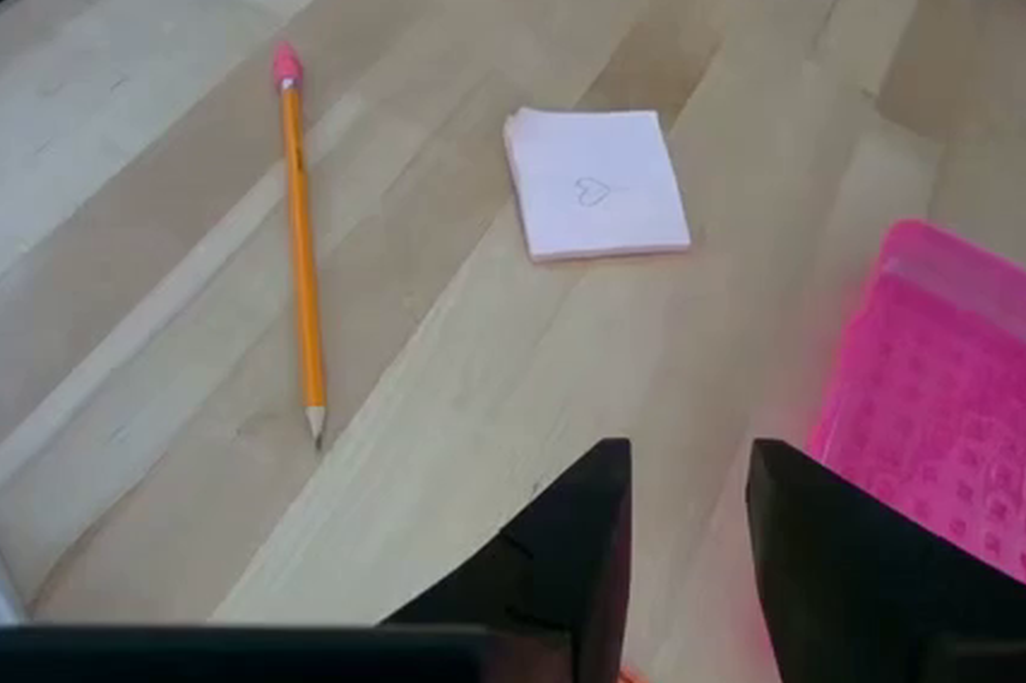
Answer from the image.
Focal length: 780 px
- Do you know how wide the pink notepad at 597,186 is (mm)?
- around 76 millimetres
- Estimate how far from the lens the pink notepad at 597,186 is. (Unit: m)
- around 0.364 metres
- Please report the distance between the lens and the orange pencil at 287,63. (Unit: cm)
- around 36.0 centimetres
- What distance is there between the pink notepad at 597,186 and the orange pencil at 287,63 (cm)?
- around 15.5 centimetres
